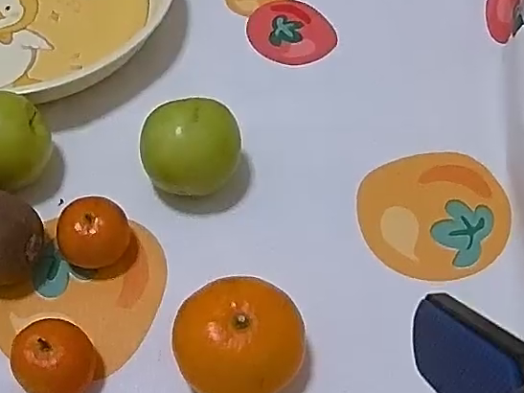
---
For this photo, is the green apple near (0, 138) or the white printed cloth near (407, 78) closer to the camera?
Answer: Closer: the green apple
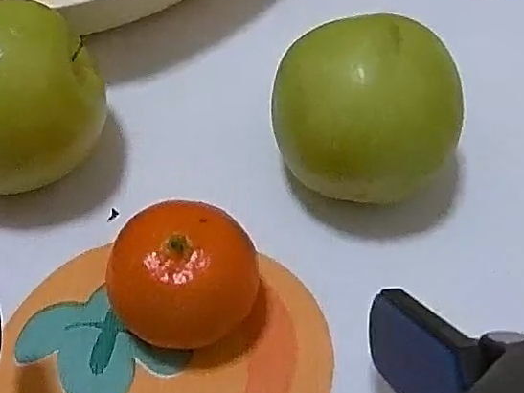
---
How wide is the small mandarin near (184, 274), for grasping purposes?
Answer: My estimate is 0.037 m.
